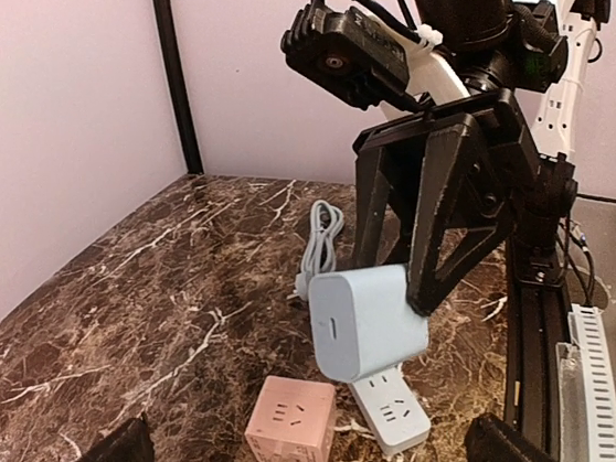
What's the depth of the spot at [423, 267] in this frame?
Its depth is about 0.145 m.

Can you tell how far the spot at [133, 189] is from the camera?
Estimated at 0.778 m.

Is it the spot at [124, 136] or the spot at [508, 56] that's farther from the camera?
Looks like the spot at [124, 136].

